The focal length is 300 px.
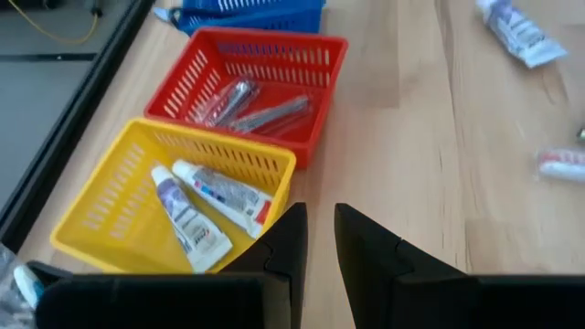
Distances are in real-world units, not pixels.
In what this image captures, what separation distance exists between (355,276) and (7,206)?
34.5 cm

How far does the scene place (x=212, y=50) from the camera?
30.3cm

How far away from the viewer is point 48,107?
1667 mm

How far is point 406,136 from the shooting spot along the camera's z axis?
26.0 centimetres

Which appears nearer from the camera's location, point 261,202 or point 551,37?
point 261,202

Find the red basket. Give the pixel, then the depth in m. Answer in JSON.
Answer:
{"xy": [311, 68], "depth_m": 0.281}

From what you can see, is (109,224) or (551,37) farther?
(551,37)

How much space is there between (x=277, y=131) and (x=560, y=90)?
0.827ft

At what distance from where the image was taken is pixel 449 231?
21.8cm

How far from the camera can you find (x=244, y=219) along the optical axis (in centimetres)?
23.8

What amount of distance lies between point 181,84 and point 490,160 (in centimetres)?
27.7

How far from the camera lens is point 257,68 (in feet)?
0.99

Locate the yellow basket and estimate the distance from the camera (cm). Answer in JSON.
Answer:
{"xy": [110, 214], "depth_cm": 24.1}

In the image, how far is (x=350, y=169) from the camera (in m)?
0.25

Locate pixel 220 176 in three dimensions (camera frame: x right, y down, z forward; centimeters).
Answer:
(-6.3, 0.8, 25.1)

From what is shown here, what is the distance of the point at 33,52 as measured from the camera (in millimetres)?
1956

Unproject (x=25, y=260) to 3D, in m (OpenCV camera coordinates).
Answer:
(-0.244, 0.084, 0.266)

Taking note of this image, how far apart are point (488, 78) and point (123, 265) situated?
34.3 centimetres

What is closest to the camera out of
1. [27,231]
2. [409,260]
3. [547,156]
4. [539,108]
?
[409,260]
